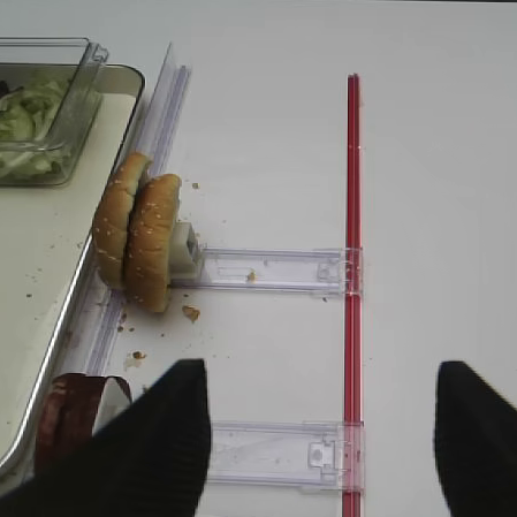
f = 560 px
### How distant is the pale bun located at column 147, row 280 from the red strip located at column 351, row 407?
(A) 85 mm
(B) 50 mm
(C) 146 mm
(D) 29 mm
C

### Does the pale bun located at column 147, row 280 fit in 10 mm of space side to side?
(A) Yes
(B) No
B

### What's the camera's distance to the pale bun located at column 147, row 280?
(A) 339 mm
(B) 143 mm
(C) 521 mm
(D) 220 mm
A

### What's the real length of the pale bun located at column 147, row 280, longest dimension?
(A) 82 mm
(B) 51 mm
A

